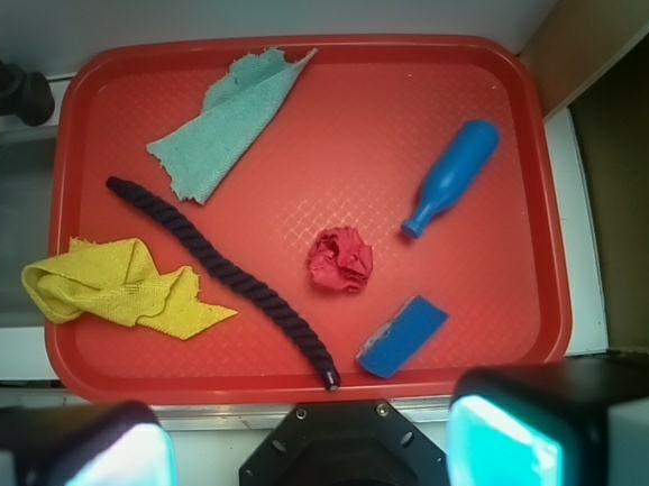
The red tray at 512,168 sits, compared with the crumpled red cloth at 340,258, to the right in the photo.
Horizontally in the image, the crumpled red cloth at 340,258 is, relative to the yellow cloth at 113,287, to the right.
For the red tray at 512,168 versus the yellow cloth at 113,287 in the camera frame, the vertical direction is up.
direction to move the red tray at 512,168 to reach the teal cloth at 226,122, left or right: left
